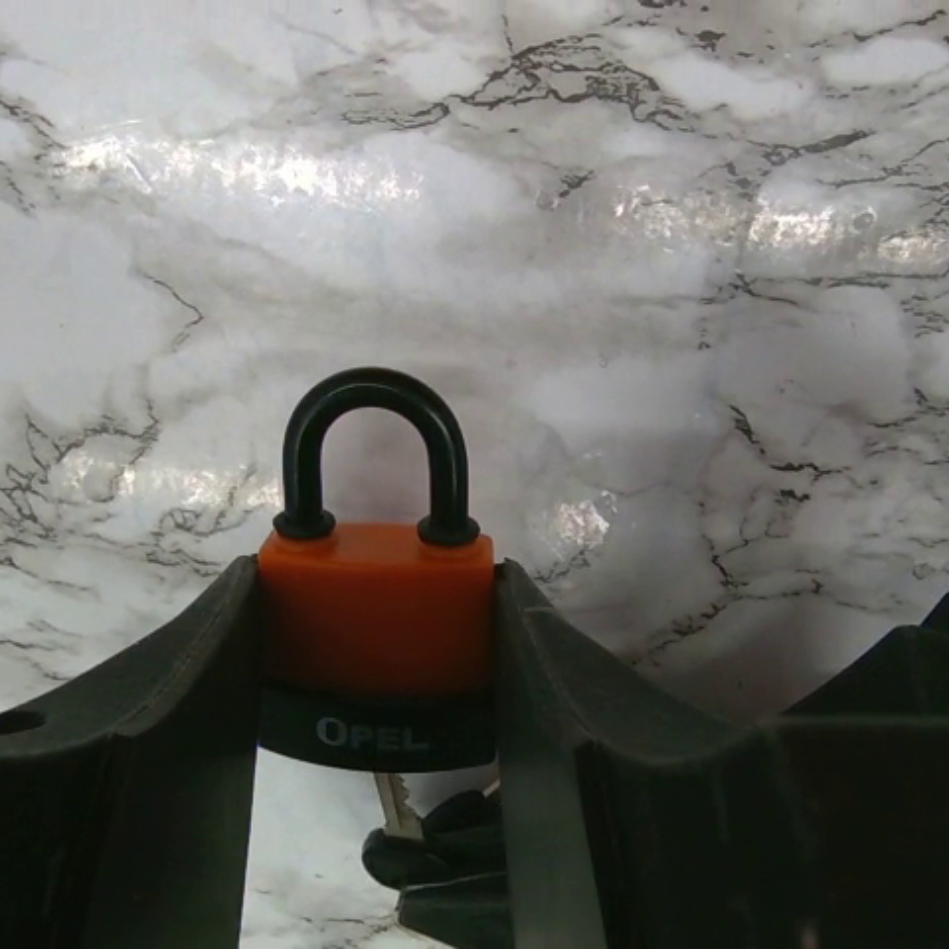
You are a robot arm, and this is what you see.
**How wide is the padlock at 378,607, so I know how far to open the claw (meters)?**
Somewhere near 0.040 meters.

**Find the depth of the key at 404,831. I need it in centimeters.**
Estimated at 17.4 centimeters.

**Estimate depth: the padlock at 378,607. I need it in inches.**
5.2 inches or so.

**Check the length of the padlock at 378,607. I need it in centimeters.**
Maybe 6.9 centimeters.

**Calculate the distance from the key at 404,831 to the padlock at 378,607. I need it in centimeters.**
Roughly 7.1 centimeters.

